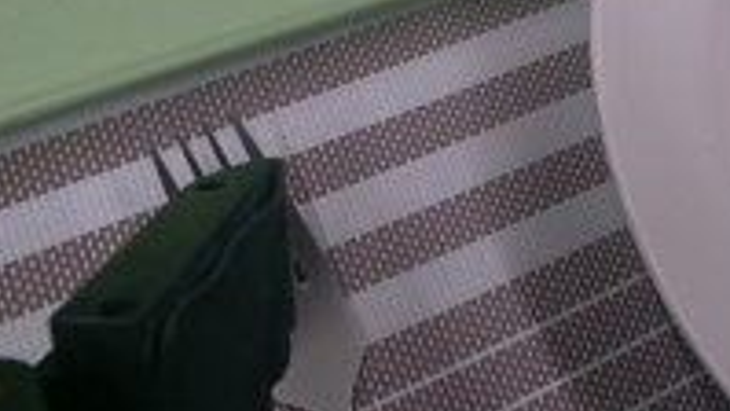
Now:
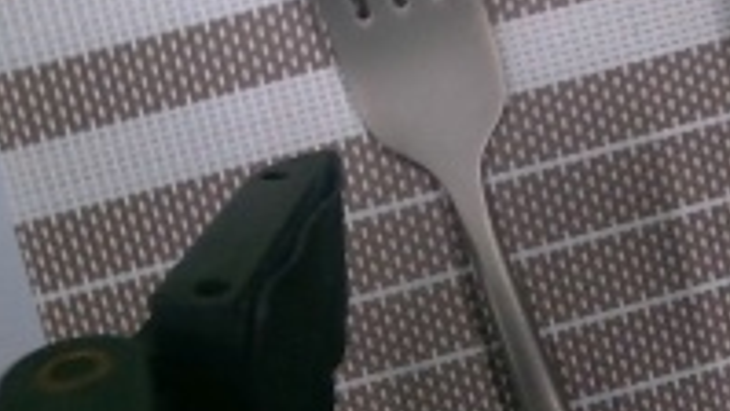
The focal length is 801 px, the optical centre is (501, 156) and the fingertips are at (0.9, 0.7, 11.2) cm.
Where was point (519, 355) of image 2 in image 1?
out of view
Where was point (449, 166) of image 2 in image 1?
[327, 407]
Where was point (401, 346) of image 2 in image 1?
out of view
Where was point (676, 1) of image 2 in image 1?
[474, 259]
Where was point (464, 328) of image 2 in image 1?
out of view
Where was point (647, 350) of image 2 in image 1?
out of view
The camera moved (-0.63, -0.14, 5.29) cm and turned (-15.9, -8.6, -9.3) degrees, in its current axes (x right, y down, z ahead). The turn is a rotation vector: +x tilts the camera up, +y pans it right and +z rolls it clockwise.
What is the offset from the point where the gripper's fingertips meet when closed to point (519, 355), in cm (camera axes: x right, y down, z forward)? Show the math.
Match in image 1: out of view, so can't triangulate
Depth ≈ 12.7 cm
Right of the camera = (x − centre x) × depth / focal length = (519 − 501) × 12.7 / 801 = 0.3 cm
Down from the camera = (y − centre y) × depth / focal length = (355 − 156) × 12.7 / 801 = 3.2 cm
Offset = (right, down, depth) − fingertips = (0.3, 3.2, 12.7) − (0.9, 0.7, 11.2) = (-0.6, 2.5, 1.5) cm
Between the fingers? no
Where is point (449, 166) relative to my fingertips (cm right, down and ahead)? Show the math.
Match in image 1: (327, 407)
Lens distortion: small
With the camera's turn undone = (327, 407) rotated by (15.9, 8.6, 9.3) degrees = (436, 155)
Parallax in x = 436 − 449 = -13 px
Pixels from centre = 436 − 501 = -65 px
Depth = (focal length × move right − pixels from centre × move ahead) / parallax = (801 × (-0.63) − (-65) × 5.29) / (-13) = (-504.63 − (-343.85)) / (-13) = -160.78 / (-13) = 12.4 cm
Right of the camera = (x − centre x) × depth / focal length = (449 − 501) × 12.4 / 801 = -0.8 cm
Down from the camera = (y − centre y) × depth / focal length = (166 − 156) × 12.4 / 801 = 0.2 cm
Offset = (right, down, depth) − fingertips = (-0.8, 0.2, 12.4) − (0.9, 0.7, 11.2) = (-1.7, -0.5, 1.2) cm
Between the fingers? maybe
